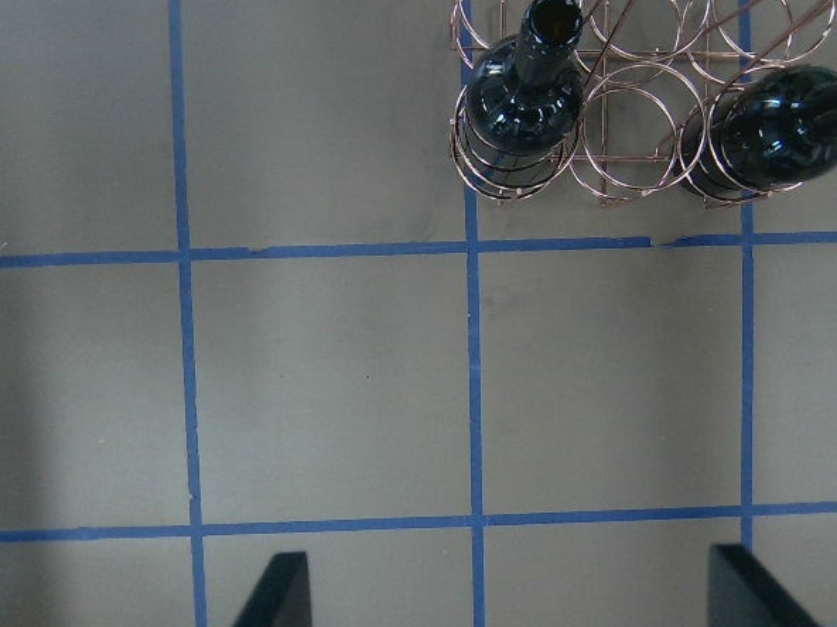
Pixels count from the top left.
<question>how far the glossy near-black wine bottle @ (789, 127) from gripper fingers
[centimetres] Number only.</question>
<answer>33.5</answer>
